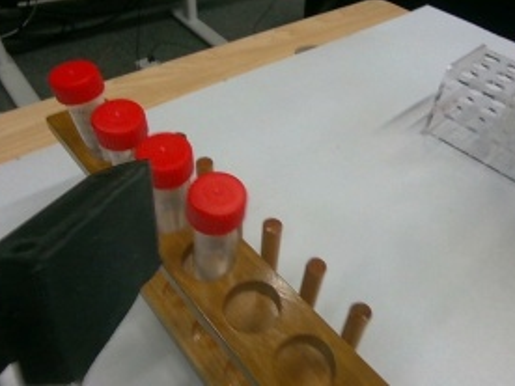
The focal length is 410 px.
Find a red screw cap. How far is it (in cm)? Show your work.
Location: (120, 124)
Opposite edges: (119, 99), (119, 150)
Apparent size = 150 - 99 = 51 px
Actual size ≈ 2.1 cm
Depth = focal length × actual size / apparent size = 410 × 2.1 / 51 = 16.9 cm
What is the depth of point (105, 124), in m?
0.160
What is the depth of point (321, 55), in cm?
49.5
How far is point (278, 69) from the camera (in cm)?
45.9
